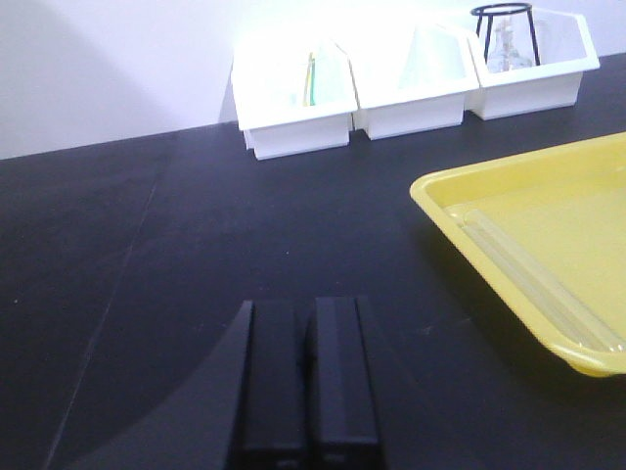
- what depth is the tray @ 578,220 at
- ~42.2 cm
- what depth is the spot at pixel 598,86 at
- ~72.4 cm
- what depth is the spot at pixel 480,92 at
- ~64.9 cm
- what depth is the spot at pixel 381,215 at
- ~48.4 cm
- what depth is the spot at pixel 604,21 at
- ~83.2 cm
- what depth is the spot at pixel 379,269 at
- ~40.4 cm
